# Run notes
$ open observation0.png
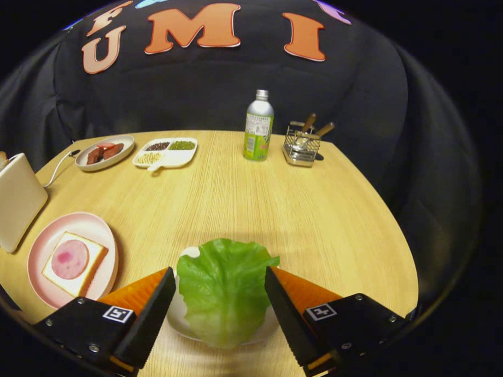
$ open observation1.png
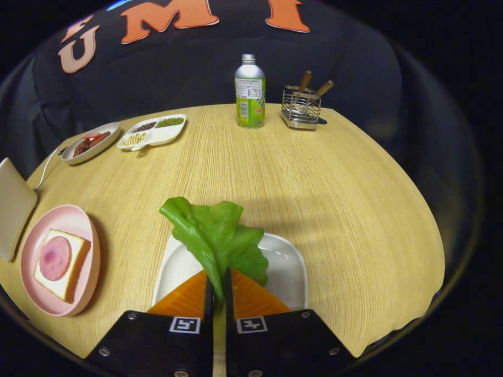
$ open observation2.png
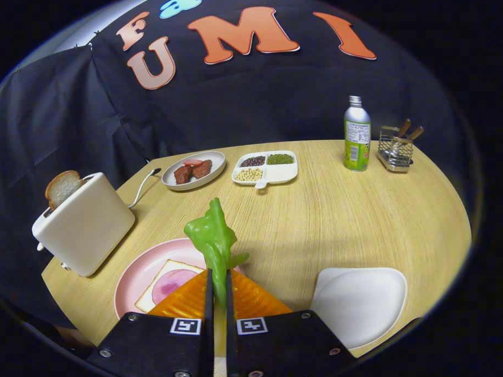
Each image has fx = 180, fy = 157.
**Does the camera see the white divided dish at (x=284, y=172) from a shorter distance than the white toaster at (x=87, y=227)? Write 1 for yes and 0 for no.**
0

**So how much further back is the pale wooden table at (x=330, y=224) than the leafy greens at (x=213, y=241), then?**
12.3cm

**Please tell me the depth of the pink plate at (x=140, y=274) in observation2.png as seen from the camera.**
21.3cm

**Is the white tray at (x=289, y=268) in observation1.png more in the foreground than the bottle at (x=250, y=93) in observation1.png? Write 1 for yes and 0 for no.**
1

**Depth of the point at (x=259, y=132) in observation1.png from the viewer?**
36.5cm

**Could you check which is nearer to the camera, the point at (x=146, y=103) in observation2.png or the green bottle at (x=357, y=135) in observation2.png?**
the green bottle at (x=357, y=135) in observation2.png

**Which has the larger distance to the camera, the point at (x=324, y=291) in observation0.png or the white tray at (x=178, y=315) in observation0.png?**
the white tray at (x=178, y=315) in observation0.png

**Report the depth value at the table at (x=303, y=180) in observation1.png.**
26.2cm

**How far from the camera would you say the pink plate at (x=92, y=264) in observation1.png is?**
11.8cm

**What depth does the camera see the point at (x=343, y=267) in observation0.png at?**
23.0cm

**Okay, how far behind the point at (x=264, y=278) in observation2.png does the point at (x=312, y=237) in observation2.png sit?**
4.6cm

